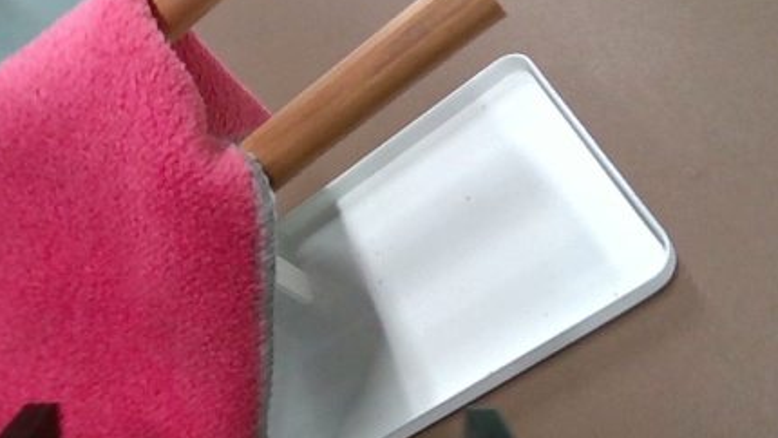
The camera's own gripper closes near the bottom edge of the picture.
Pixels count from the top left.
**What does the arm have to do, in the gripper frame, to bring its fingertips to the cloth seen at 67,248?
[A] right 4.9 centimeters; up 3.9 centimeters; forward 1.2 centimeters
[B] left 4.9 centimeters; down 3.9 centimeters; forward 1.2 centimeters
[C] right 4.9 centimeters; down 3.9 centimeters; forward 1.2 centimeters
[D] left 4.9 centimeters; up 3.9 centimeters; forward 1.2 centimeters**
D

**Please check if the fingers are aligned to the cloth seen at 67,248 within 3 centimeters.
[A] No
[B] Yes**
A

